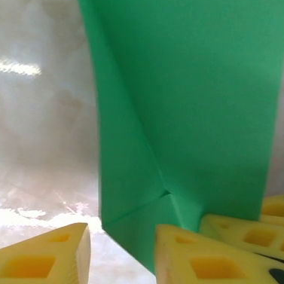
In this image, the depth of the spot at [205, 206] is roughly 5in.
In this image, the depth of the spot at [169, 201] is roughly 5in.
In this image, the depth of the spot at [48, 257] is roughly 3in.
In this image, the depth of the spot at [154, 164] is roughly 5in.
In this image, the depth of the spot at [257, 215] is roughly 4in.
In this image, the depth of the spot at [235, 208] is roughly 4in.
